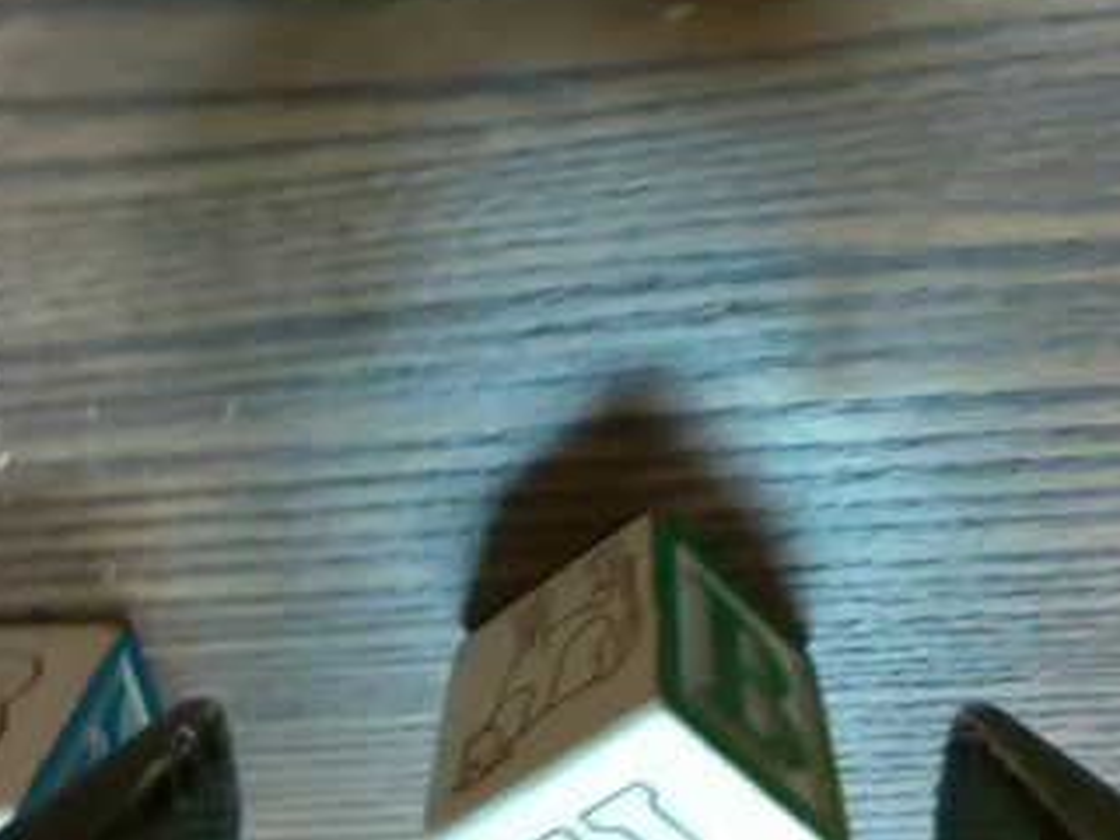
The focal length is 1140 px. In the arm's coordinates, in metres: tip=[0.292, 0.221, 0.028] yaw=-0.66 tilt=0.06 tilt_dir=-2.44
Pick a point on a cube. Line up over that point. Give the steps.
Cube: at (635, 789)
Spot straight below the gripper: (582, 650)
Error right in the image ≈ 0.006 m
Error up in the image ≈ -0.009 m
Image right, in the arm's axes = (cos(yaw), sin(yaw)) = (cos(-0.66), sin(-0.66)) = (0.790, -0.613)
Image up, in the arm's axes = (-sin(yaw), cos(yaw)) = (0.613, 0.790)
Move = error right × image right + error up × image up = 0.006 × (0.790, -0.613) + (-0.009) × (0.613, 0.790) = (-0.001, -0.011) m
Target = tip + move = (0.292, 0.221) + (-0.001, -0.011) = (0.291, 0.210) m
Distance to move = √((-0.001)² + (-0.011)²) = 0.011 m
Lined up to begin with (within 0.02 m)? 0.011 < 0.02, so yes
